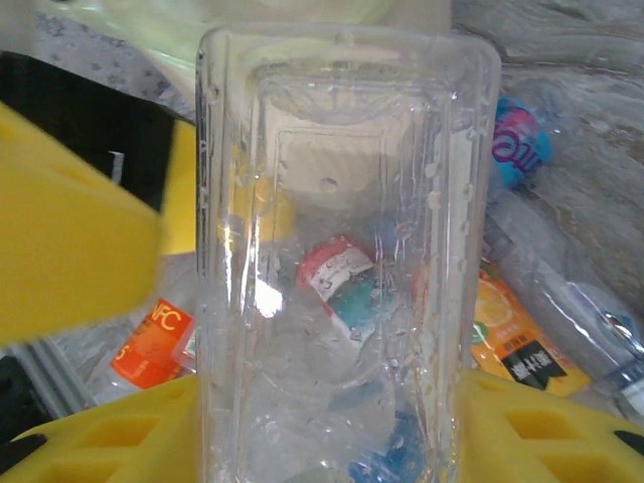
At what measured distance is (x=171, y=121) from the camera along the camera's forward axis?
0.509ft

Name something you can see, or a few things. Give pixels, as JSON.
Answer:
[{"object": "clear green-labelled bottle", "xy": [342, 201]}]

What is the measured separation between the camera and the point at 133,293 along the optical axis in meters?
0.058

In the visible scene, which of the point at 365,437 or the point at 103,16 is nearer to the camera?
the point at 365,437

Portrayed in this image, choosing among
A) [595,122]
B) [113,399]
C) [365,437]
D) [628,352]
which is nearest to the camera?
[365,437]

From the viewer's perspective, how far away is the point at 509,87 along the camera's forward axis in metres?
0.423

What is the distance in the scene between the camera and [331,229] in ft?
0.296

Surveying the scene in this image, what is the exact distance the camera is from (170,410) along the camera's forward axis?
0.072 m

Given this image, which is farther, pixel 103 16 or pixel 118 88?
pixel 118 88

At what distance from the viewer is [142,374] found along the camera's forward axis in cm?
35.0

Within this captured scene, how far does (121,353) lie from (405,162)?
363mm

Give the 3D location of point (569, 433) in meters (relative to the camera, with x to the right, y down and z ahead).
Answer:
(0.041, 0.032, 0.065)

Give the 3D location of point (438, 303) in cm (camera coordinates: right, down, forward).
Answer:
(2.5, 1.3, 8.5)

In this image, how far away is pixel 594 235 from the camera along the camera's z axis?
0.325 metres

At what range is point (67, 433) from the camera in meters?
0.064

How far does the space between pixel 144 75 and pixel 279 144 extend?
724 mm

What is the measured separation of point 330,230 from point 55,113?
0.332 ft

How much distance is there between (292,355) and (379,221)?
0.036 m
